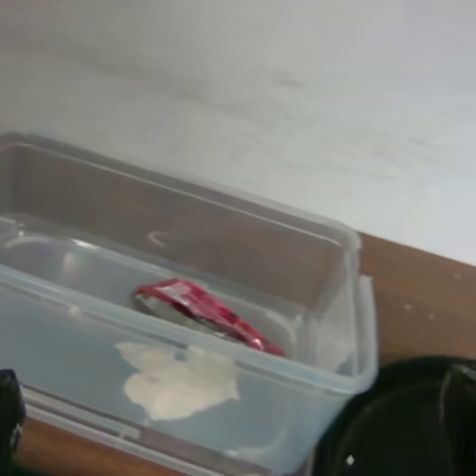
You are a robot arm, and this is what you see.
Q: Side offset from my fingertips to the red wrapper?
A: left 55 mm
Q: How far does the red wrapper lie from the point of view of this shot?
A: 388 mm
